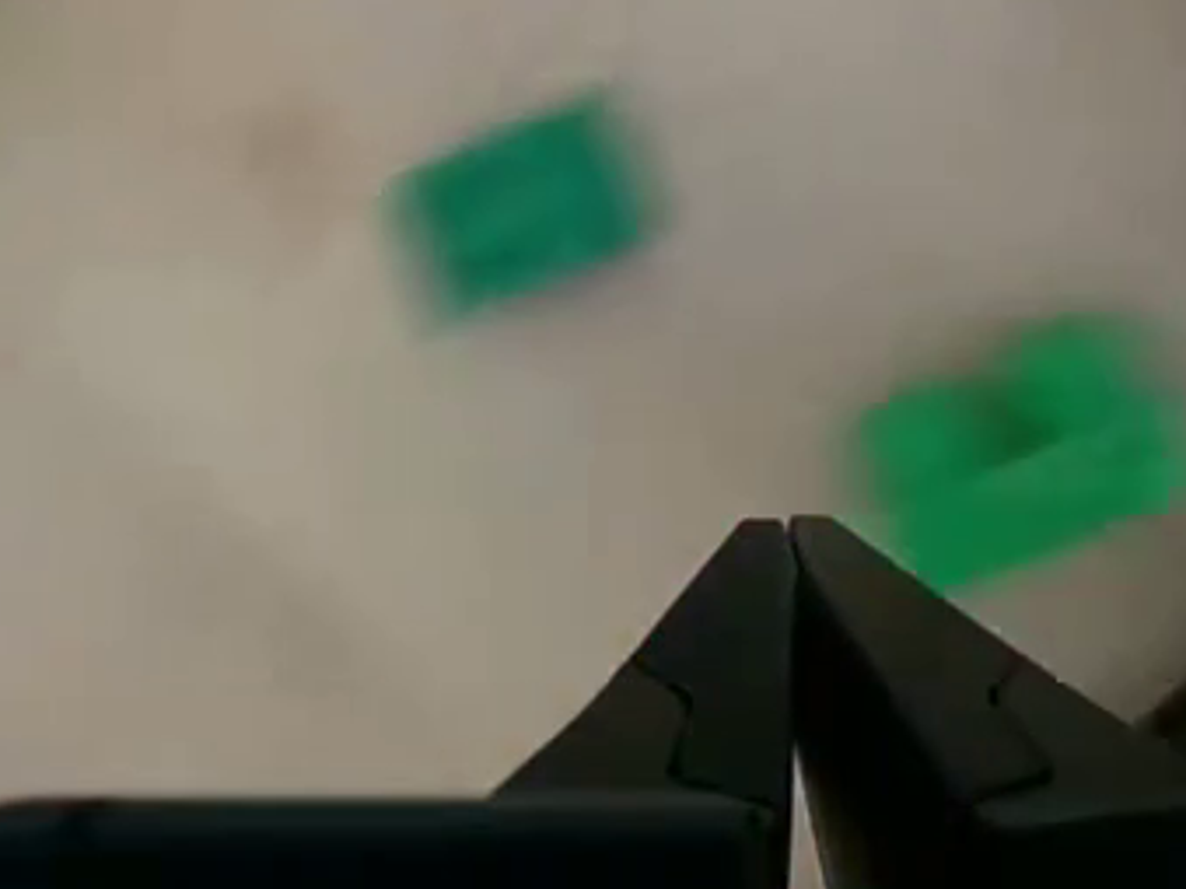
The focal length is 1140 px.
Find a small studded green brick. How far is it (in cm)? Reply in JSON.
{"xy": [519, 208], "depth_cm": 23.8}
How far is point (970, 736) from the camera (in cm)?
6.3
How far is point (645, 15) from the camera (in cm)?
23.8
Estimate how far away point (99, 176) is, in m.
0.258
